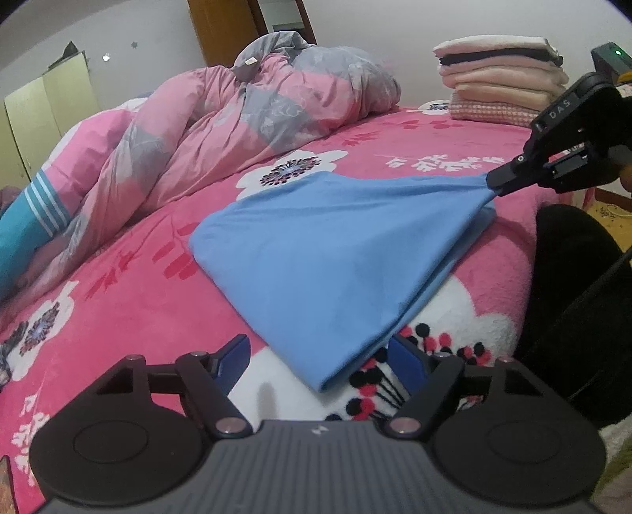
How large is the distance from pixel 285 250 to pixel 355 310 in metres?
0.10

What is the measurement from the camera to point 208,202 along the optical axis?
55.7cm

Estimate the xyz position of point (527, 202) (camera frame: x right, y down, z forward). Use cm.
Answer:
(22.6, -7.6, 25.7)

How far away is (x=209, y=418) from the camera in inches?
2.53

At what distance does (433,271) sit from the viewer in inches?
8.19

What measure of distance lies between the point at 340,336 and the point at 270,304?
0.219 feet

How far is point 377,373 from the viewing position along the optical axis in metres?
0.17

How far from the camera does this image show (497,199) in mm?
268

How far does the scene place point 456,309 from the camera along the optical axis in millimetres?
187

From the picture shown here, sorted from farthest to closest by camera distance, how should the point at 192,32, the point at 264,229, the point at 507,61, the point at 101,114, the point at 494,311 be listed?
the point at 192,32, the point at 101,114, the point at 507,61, the point at 264,229, the point at 494,311

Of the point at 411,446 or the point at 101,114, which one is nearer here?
the point at 411,446

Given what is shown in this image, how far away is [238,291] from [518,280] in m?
0.24

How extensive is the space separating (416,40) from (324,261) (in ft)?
5.89

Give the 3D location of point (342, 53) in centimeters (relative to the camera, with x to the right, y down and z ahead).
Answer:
(7.7, -70.5, 76.7)

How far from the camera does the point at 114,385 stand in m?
0.08

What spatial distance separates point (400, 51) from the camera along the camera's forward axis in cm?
139.6

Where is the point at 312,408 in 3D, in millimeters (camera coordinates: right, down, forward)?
(-3, 77, 155)

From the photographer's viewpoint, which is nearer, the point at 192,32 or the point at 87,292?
the point at 87,292

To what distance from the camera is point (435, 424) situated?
0.06 m

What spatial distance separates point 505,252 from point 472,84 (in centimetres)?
55.3

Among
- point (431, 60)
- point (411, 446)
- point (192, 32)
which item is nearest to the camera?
point (411, 446)

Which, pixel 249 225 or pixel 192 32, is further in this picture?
pixel 192 32

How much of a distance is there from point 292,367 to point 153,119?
2.558ft
